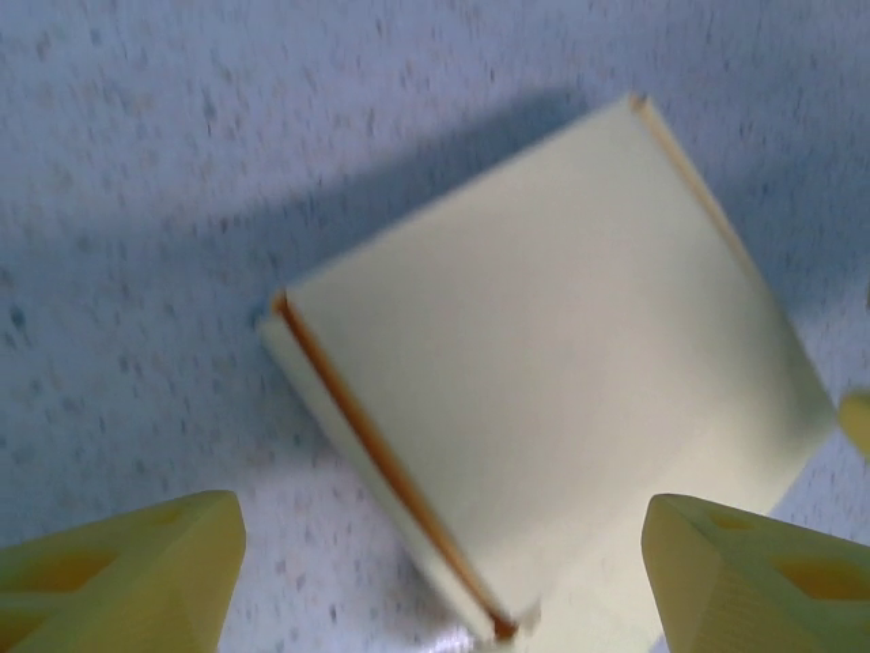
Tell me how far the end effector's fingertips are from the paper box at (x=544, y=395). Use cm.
6.3 cm.
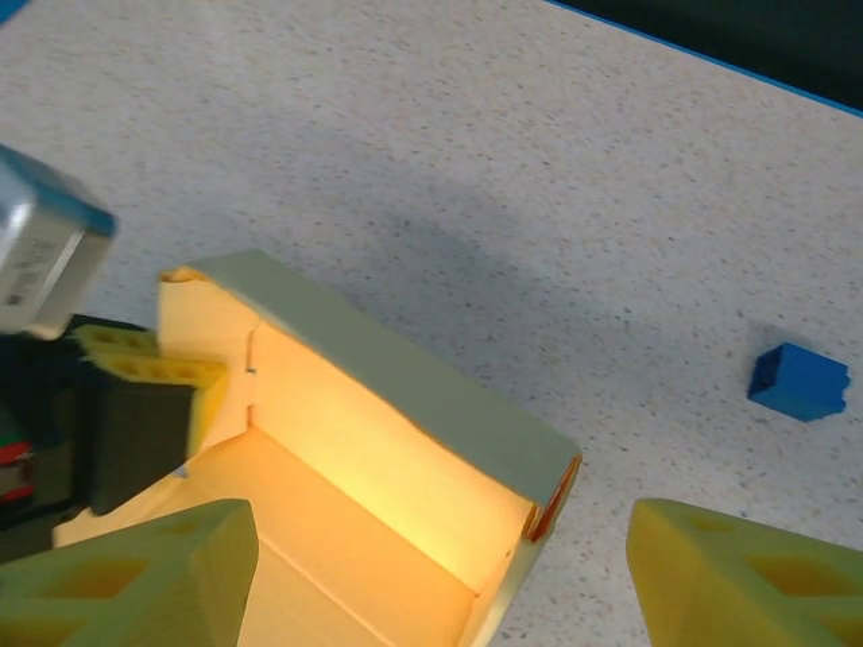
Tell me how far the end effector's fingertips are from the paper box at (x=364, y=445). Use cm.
14.1 cm.
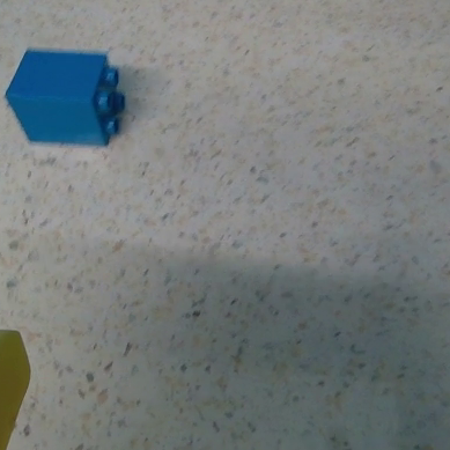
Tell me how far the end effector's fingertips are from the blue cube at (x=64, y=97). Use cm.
14.7 cm.
